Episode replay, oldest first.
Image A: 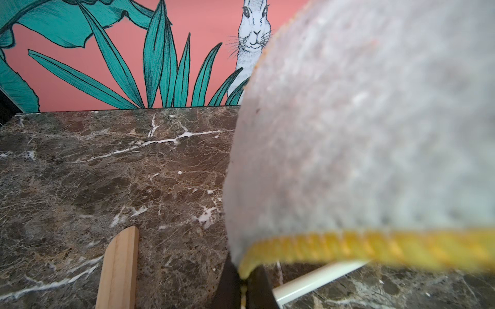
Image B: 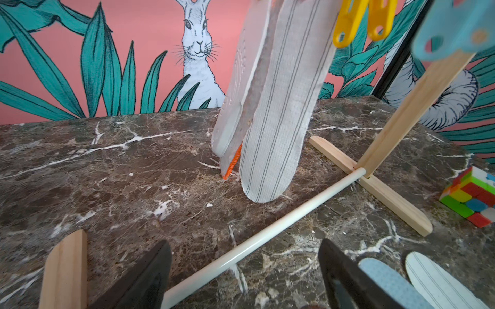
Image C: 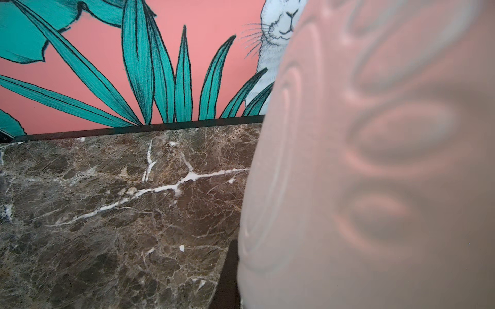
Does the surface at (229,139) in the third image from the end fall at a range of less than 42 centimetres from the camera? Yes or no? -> Yes
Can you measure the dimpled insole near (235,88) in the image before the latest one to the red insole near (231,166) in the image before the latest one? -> My estimate is 10.3 centimetres.
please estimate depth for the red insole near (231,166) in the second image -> 25.5 centimetres, roughly.
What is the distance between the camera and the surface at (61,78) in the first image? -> That's 35.5 centimetres.
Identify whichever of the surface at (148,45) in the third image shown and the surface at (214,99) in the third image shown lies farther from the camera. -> Looks like the surface at (214,99) in the third image shown.
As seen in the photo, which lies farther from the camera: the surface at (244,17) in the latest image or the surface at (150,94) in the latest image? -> The surface at (150,94) in the latest image is further.
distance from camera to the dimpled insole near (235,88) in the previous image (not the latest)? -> The camera is 21.9 centimetres from the dimpled insole near (235,88) in the previous image (not the latest).
